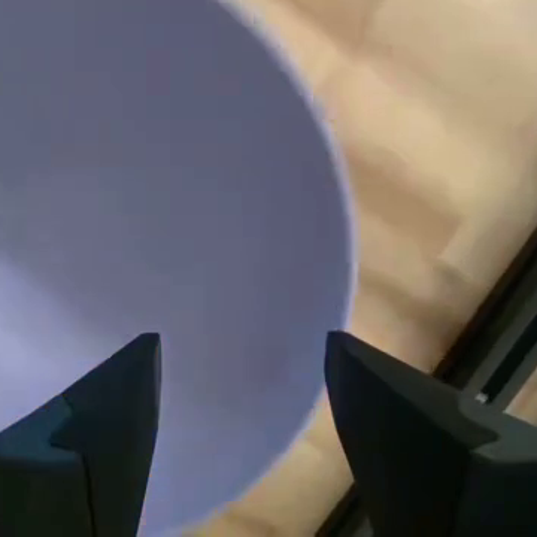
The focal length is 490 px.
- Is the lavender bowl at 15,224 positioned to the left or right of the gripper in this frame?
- left
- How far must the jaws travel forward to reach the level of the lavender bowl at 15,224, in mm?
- about 80 mm
